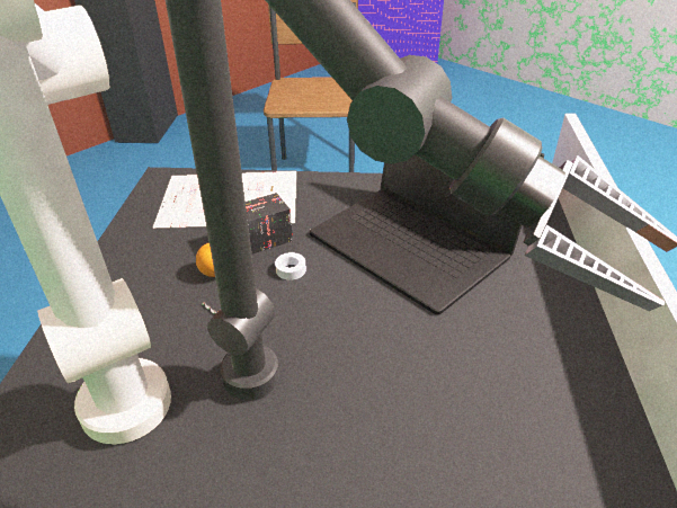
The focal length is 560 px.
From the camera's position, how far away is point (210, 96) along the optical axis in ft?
1.747

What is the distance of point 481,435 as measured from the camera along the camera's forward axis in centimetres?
76.5

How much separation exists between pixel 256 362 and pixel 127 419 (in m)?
0.189

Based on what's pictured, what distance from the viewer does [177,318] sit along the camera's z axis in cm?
93.9

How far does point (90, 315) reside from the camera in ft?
2.113

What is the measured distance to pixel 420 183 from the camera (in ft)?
3.746

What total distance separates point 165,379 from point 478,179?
56.4cm

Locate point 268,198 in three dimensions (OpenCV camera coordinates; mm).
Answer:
(-137, -108, 1082)

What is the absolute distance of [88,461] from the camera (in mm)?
730

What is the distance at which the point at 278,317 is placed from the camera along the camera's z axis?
940 mm

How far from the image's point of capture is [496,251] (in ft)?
3.460

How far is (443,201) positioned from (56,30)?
0.748m

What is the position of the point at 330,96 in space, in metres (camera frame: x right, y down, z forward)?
(-0.038, -0.751, 2.654)

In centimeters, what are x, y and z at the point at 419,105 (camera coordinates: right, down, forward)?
(6.0, -11.1, 42.0)

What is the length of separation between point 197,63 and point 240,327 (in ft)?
1.120

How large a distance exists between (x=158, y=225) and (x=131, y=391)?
19.22 inches

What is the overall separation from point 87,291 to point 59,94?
0.233 metres

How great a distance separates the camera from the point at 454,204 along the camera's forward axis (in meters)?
1.100

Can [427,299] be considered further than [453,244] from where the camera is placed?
No
